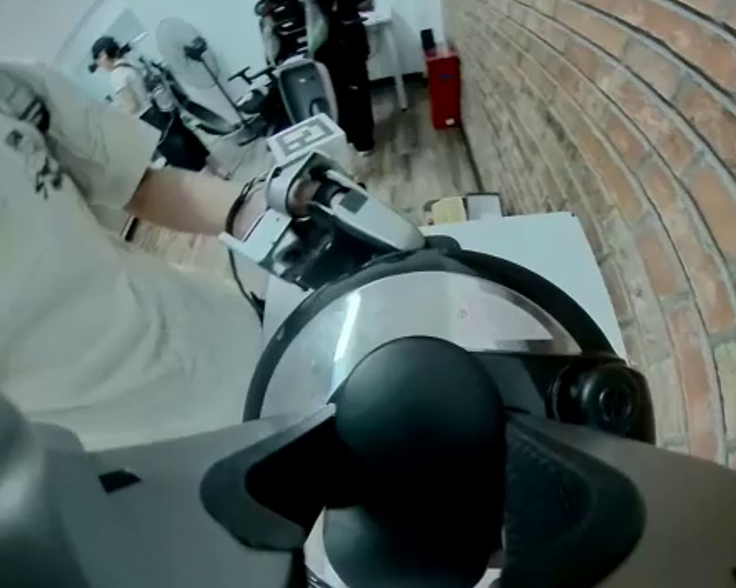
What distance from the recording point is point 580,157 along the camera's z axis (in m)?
0.338

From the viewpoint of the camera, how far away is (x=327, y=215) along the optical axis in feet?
0.677

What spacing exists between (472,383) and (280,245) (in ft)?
0.597

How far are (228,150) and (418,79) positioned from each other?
213.8cm

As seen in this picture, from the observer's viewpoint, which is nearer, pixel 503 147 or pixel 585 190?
pixel 585 190

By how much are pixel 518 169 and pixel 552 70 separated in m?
0.364

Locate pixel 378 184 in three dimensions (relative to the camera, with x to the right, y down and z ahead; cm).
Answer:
(5.6, -71.7, 157.2)

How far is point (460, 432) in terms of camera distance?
82mm

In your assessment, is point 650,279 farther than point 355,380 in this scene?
Yes

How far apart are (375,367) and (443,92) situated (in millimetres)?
1951

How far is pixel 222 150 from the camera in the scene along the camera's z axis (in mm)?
2542

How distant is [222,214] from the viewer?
26.4cm

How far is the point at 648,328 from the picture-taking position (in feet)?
0.731

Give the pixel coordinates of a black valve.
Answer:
(605, 397)

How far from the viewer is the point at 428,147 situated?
5.162ft

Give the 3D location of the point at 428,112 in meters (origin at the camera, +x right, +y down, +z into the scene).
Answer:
(0.444, -1.485, 1.743)

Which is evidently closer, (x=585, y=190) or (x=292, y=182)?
(x=292, y=182)

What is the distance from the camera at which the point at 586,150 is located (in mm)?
313
